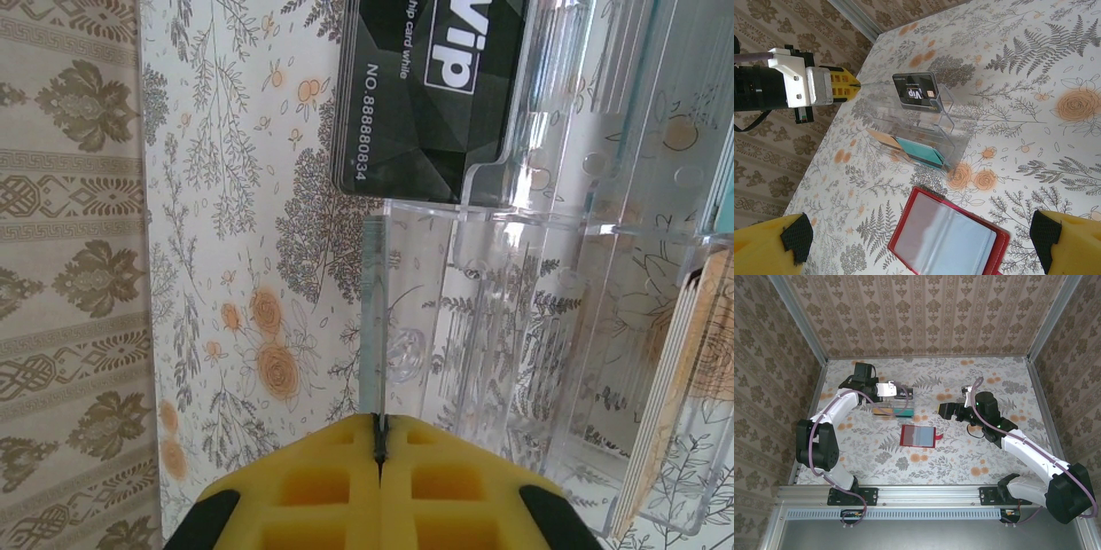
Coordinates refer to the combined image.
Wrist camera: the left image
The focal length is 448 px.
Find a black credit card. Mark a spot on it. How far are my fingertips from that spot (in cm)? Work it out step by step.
Where the fingertips would meet: at (379, 439), depth ≈ 9.4 cm
Black credit card: at (430, 91), depth ≈ 10.9 cm
Ahead = object depth - fingertip depth = 10.9 - 9.4 = 1.5 cm
Right of the fingertips ≈ 1.3 cm
Down from the fingertips ≈ -7.9 cm
Straight-line distance = √(ahead² + right² + down²) = √(1.5² + 1.3² + (-7.9)²) = 8.1 cm
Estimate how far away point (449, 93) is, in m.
0.11
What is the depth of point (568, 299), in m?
0.19
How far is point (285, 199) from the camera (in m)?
0.28
